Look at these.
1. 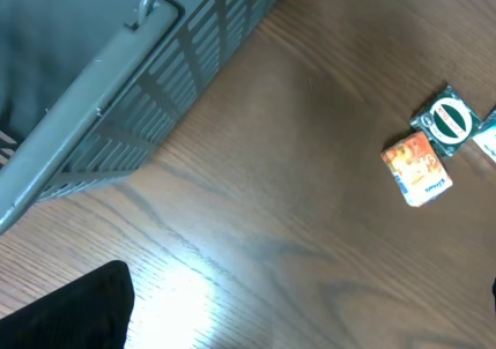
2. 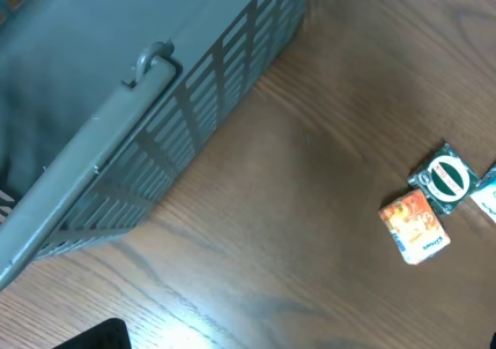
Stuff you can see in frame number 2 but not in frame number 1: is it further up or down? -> up
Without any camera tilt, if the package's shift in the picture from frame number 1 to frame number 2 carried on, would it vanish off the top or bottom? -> bottom
